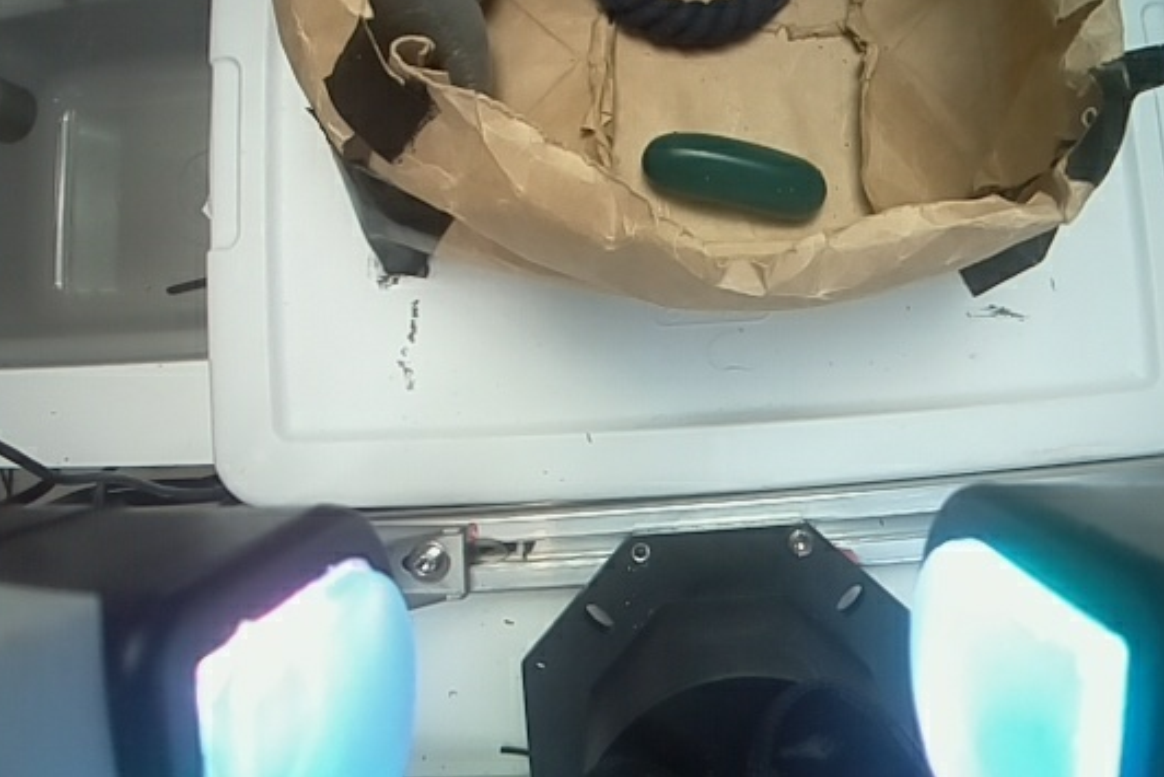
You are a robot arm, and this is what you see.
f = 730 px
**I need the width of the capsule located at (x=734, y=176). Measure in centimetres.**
3.0 cm.

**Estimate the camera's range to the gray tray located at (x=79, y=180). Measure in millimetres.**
307 mm.

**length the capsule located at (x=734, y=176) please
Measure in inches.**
2.8 in.

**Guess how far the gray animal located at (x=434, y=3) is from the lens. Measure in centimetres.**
25.9 cm.

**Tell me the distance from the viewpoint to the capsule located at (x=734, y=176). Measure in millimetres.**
275 mm.

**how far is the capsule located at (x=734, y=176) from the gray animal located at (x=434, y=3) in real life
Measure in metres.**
0.127 m.

